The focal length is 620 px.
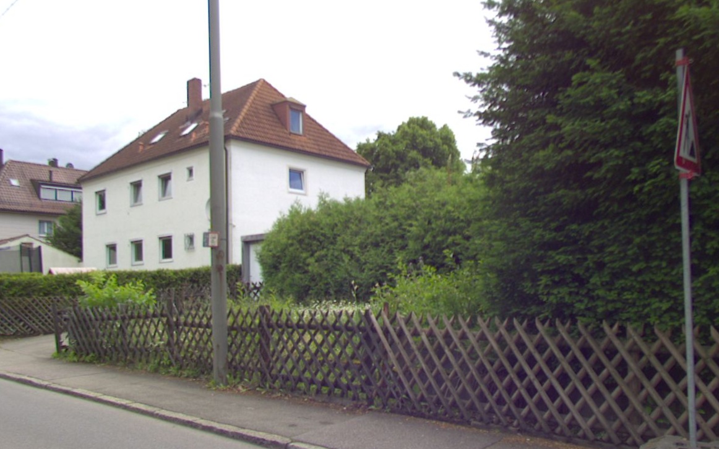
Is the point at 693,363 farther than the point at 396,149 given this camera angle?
No

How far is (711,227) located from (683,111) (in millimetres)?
855

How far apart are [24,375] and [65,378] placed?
946mm

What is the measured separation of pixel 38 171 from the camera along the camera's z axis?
165 ft

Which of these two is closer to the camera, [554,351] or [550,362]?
[550,362]

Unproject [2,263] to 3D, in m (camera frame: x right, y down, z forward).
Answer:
(-19.49, 2.09, 33.60)

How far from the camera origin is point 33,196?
156 feet

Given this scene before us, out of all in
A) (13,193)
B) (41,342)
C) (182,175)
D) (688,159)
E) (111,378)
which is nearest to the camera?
(688,159)

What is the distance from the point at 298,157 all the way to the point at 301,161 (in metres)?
0.30

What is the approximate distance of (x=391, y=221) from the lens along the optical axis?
39.7 ft

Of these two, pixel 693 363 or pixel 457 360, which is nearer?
pixel 693 363

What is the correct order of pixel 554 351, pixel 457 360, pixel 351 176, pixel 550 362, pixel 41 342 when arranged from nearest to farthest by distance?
pixel 550 362 < pixel 554 351 < pixel 457 360 < pixel 41 342 < pixel 351 176

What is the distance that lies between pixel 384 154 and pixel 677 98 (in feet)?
151

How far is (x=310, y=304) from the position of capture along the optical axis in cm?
1270

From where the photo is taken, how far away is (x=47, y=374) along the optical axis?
1009 cm

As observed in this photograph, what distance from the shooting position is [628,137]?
496cm

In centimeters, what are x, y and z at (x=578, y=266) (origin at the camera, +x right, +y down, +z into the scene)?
(195, 37, 550)

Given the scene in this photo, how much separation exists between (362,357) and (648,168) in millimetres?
4397

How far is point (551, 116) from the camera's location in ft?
18.6

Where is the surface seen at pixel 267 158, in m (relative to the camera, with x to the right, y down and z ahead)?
(-3.98, -2.73, 26.96)

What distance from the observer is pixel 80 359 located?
37.2 ft

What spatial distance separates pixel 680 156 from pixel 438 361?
9.20 feet

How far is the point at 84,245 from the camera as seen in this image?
3355 cm
